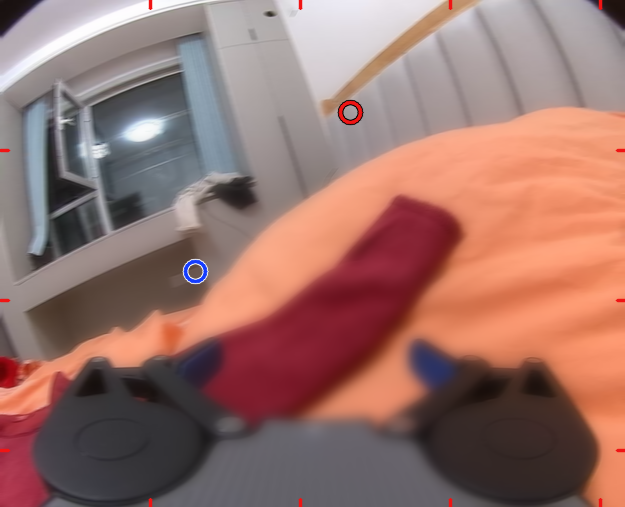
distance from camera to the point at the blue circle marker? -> The depth is 2.066 meters.
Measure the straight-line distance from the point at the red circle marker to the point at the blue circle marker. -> 1.592 meters or so.
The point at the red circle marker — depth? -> Estimated at 1.075 meters.
